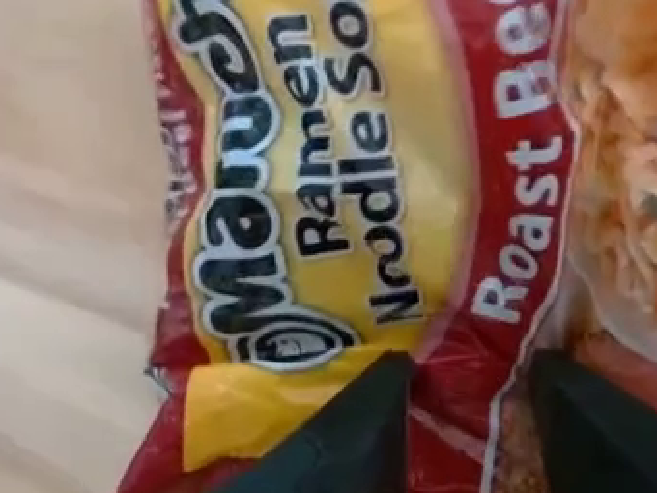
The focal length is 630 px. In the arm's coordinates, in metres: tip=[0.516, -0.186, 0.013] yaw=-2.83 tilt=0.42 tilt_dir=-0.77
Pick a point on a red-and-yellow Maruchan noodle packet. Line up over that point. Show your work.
Red-and-yellow Maruchan noodle packet: pixel (472, 91)
Where the gripper would land: (477, 374)
Error right in the picture ≈ 0.002 m
Error up in the picture ≈ 0.042 m
Picture right, in the arm's axes = (cos(yaw), sin(yaw)) = (cos(-2.83), sin(-2.83)) = (-0.952, -0.307)
Picture up, in the arm's axes = (-sin(yaw), cos(yaw)) = (0.307, -0.952)
Move = error right × picture right + error up × picture up = 0.002 × (-0.952, -0.307) + 0.042 × (0.307, -0.952) = (0.011, -0.041) m
Target = tip + move = (0.516, -0.186) + (0.011, -0.041) = (0.527, -0.227) m
Distance to move = √(0.011² + (-0.041)²) = 0.042 m
Lined up before the move (within 0.02 m)? 0.042 ≥ 0.02, so no
